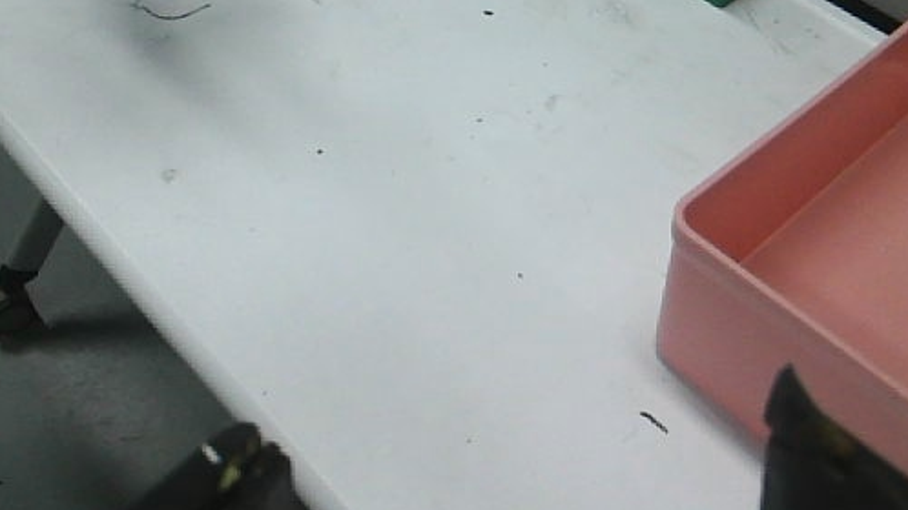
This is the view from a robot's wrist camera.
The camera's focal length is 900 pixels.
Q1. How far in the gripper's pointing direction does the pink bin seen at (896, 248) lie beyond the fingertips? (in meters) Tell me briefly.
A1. The pink bin seen at (896, 248): 0.362 m.

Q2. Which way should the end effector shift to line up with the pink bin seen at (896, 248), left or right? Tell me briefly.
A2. Right.

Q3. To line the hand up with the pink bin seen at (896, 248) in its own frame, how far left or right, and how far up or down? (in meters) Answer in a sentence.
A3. Move the gripper 0.208 m to the right and 0.108 m down.

